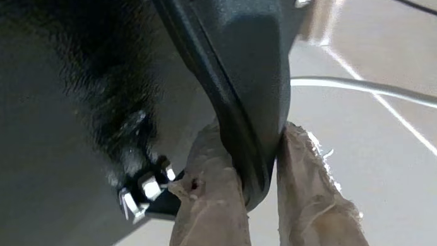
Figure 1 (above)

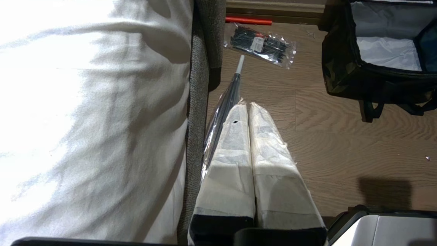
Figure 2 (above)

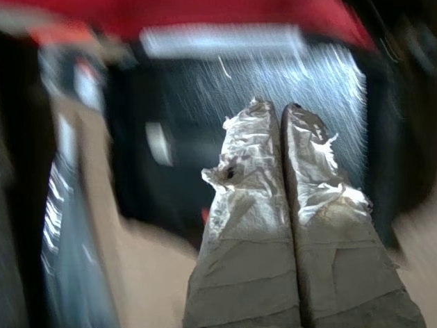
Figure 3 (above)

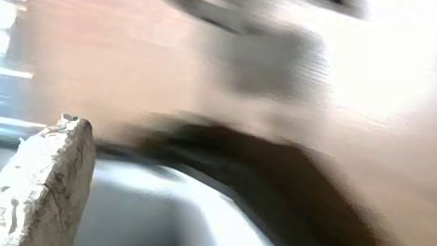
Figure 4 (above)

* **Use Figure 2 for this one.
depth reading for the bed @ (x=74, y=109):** 6.5 inches.
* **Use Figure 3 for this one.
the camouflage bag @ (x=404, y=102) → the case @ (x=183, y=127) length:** 9.0 inches.
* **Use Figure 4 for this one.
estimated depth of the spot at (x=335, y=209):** 27.9 inches.
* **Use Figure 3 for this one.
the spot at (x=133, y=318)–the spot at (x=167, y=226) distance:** 14.8 inches.
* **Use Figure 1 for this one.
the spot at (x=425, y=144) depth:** 18.0 inches.
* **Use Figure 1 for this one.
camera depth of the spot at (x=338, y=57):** 18.6 inches.
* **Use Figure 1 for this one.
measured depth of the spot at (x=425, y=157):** 18.6 inches.
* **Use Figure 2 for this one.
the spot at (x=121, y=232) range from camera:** 7.4 inches.
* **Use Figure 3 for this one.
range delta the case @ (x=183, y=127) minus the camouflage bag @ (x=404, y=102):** 5.2 inches.
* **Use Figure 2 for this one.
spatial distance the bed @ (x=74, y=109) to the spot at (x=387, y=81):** 27.1 inches.
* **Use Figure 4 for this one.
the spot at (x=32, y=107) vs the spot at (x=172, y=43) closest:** The spot at (x=172, y=43).
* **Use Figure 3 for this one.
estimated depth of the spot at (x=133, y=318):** 32.5 inches.
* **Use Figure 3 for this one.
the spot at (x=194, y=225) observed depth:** 20.1 inches.
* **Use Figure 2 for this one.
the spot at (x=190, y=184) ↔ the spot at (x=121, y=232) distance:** 8.9 inches.
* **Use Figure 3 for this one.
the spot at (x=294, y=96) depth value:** 16.0 inches.
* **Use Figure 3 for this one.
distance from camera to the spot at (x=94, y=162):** 31.2 inches.
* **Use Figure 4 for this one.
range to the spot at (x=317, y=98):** 27.6 inches.
